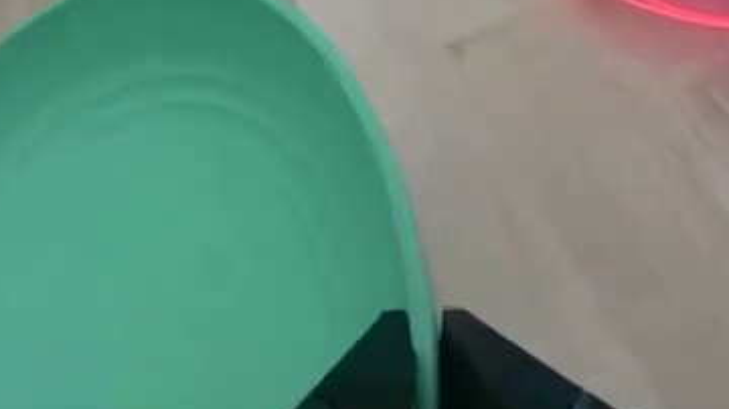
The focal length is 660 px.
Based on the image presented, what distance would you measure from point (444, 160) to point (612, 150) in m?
0.057

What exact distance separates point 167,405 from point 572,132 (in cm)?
15.7

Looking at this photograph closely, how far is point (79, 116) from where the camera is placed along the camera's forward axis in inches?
7.53

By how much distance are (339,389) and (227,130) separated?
0.349 ft

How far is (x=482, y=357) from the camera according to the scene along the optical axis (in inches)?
3.33

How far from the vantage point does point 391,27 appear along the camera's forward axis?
0.281 m

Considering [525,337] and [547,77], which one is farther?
[547,77]

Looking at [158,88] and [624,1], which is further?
[624,1]

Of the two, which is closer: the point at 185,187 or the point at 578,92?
the point at 185,187

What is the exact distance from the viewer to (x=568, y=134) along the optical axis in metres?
0.228

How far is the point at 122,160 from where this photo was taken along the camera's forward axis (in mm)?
183

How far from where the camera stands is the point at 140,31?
0.179m

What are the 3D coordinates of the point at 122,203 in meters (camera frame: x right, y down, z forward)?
(-0.067, 0.000, 0.180)

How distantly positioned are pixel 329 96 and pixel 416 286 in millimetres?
55

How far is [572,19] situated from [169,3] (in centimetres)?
15.7

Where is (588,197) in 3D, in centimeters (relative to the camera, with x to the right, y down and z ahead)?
(7.2, -0.2, 21.2)

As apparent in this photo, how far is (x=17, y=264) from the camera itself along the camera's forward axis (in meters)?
0.188

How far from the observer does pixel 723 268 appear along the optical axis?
18.8cm

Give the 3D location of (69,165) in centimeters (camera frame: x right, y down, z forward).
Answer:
(-8.6, -1.1, 19.0)

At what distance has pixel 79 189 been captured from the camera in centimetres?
18.7

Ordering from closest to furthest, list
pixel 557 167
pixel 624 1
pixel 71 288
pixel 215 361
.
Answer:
pixel 215 361 → pixel 71 288 → pixel 557 167 → pixel 624 1

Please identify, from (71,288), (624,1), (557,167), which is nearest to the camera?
(71,288)

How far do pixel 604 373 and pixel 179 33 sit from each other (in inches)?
5.83
